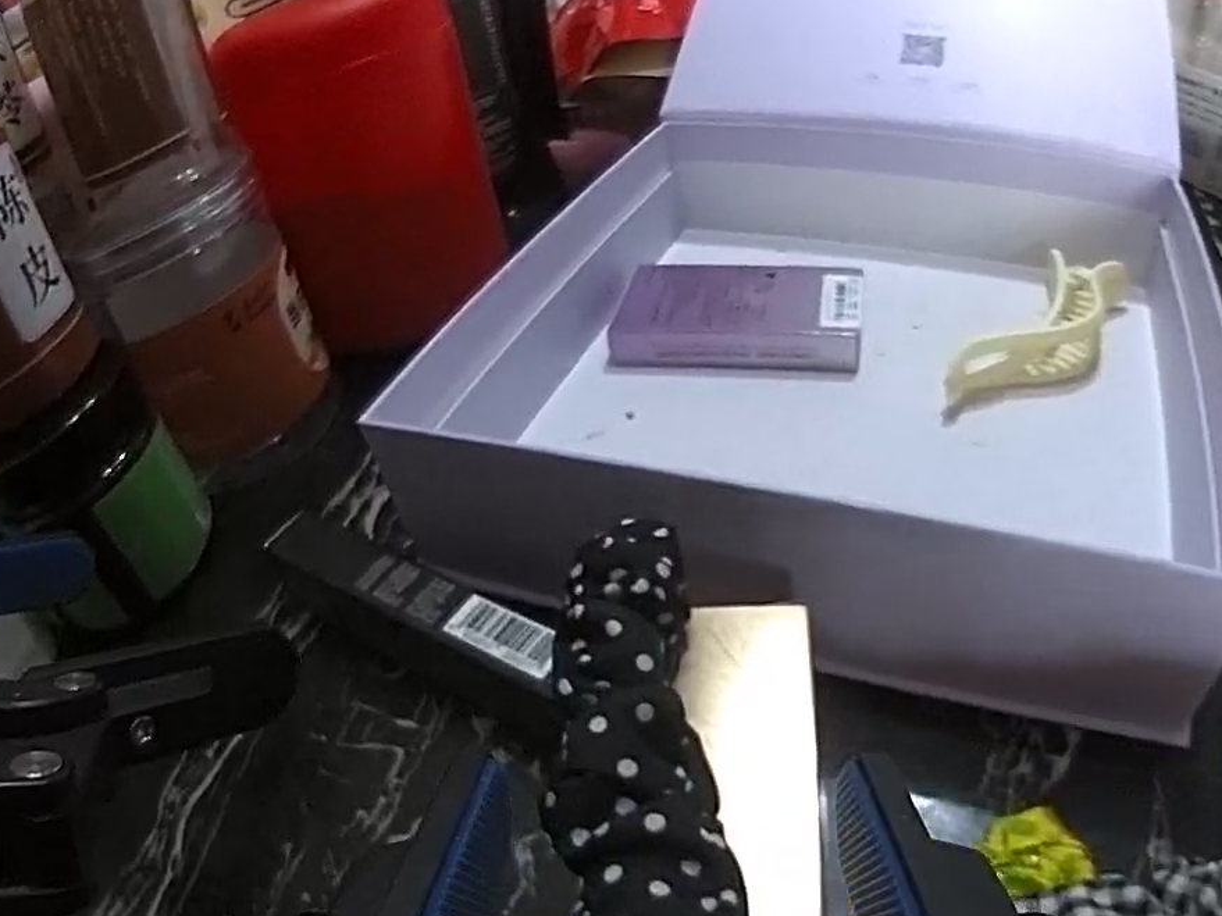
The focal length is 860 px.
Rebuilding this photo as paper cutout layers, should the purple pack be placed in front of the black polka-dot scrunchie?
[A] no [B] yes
A

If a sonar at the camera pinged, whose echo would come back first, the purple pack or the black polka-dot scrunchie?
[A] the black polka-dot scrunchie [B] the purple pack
A

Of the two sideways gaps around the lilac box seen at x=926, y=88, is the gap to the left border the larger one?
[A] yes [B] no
A

